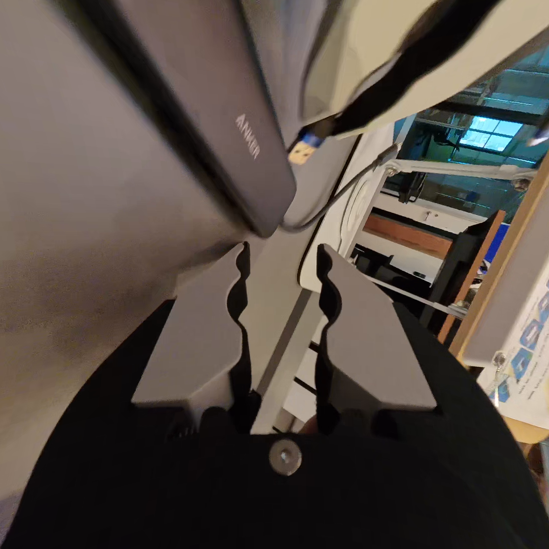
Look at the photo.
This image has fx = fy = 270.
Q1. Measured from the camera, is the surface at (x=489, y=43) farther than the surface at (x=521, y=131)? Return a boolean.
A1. false

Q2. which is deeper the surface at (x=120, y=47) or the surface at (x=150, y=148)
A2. the surface at (x=150, y=148)

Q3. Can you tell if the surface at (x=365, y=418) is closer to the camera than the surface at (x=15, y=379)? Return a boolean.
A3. true

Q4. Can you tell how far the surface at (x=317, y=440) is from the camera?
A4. 5.2 cm

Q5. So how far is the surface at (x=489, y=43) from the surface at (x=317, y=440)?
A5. 13.7 cm

